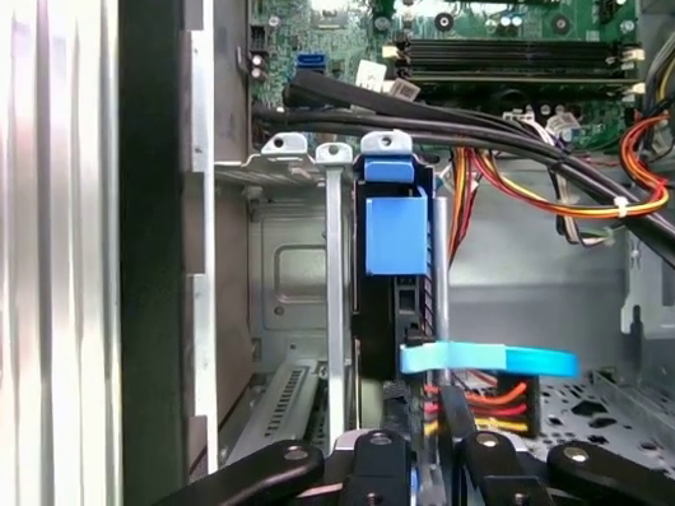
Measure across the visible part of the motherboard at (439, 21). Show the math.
Actual span ≈ 24.3 cm
Opposite edges: (251, 21), (636, 21)
Span in pixels = 636 - 251 = 385 px
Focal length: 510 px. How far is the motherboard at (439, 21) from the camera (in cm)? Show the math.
Distance = focal length * actual span / span in pixels = 510 * 24.3 / 385 = 32.2 cm
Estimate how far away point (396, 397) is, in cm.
17.4
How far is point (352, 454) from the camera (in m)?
0.109
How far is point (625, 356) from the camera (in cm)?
33.2
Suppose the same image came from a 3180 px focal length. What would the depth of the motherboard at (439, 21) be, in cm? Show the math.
Distance = focal length * actual span / span in pixels = 3180 * 24.3 / 385 = 200.7 cm
